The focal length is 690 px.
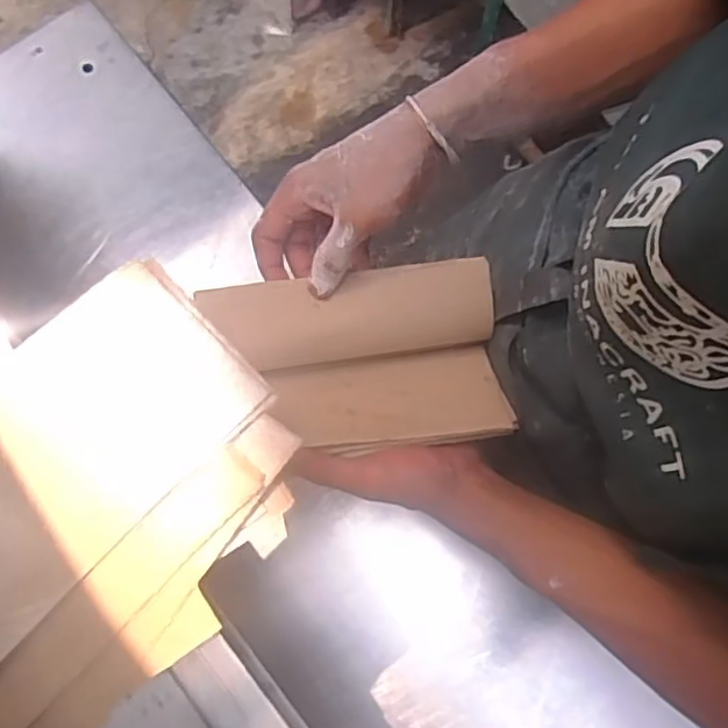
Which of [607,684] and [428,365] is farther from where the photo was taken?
[607,684]

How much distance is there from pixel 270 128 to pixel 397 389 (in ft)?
3.501

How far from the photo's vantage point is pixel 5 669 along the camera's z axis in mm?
283

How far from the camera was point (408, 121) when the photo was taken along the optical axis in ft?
1.305

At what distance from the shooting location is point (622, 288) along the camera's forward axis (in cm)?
24.8

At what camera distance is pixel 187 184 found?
60.8 cm

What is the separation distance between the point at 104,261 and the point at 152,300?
321 mm

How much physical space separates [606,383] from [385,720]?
0.346m

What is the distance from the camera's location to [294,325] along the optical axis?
444 mm

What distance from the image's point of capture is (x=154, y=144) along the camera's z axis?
60.8 centimetres

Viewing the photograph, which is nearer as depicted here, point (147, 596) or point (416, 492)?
point (147, 596)

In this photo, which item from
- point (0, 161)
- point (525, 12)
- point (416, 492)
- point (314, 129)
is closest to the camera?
point (416, 492)

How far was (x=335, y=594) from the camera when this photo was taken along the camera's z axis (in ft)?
1.776

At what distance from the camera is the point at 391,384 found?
1.506ft

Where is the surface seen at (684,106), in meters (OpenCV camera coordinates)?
(0.123, -0.099, 0.265)

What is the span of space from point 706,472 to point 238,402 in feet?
0.629

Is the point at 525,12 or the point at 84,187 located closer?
the point at 84,187

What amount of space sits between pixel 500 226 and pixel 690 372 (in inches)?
11.22

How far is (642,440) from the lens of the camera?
0.306 meters

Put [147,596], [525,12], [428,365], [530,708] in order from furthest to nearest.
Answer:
1. [525,12]
2. [530,708]
3. [428,365]
4. [147,596]

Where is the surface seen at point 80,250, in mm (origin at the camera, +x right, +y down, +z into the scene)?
(-241, -97, 591)

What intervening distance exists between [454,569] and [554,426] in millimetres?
178

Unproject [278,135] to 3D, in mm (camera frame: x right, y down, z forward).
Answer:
(-170, -454, 1377)
